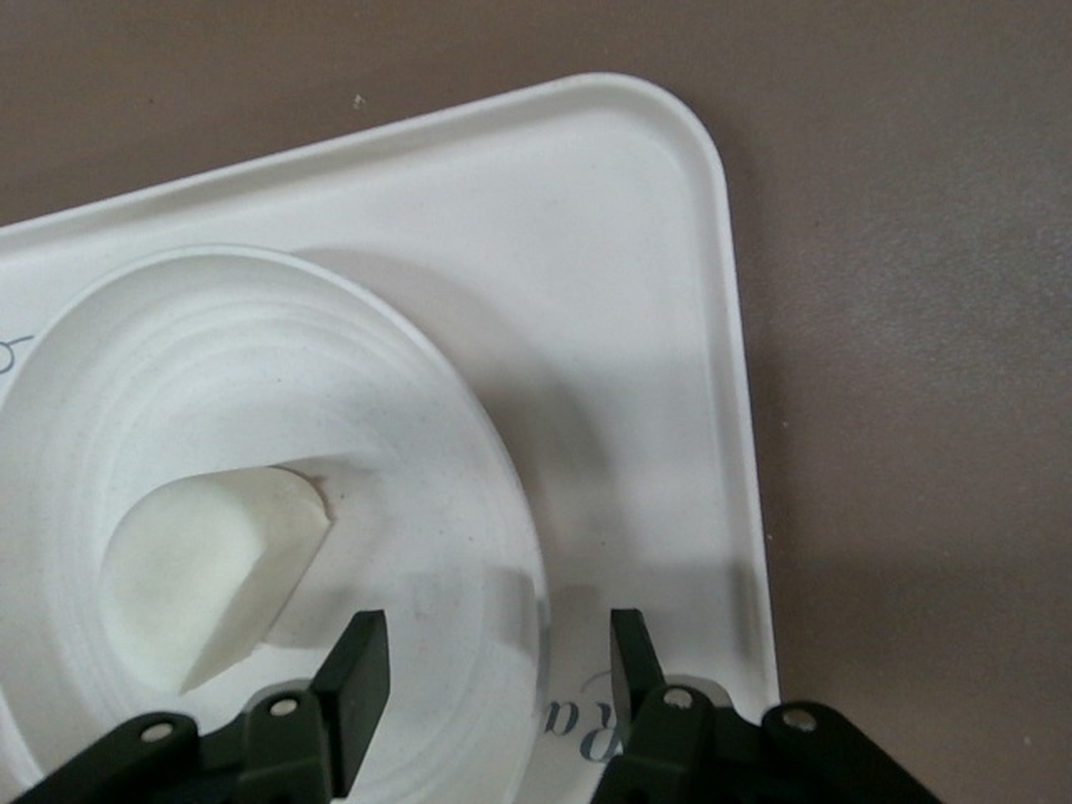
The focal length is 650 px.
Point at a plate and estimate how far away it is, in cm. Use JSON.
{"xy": [210, 359], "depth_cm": 21.0}
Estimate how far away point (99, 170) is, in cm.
22.4
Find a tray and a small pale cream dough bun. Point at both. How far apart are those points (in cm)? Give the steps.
Tray: at (541, 225), depth ≈ 17.5 cm
Small pale cream dough bun: at (206, 560), depth ≈ 16.9 cm
Offset in the image plane ≈ 12.5 cm
Depth offset = 17.5 - 16.9 = 0.6 cm
Distance = √(offset in the image plane² + depth offset²) = √(12.5² + 0.6²) = 12.5 cm
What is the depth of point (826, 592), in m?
0.164
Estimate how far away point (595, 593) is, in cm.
17.9
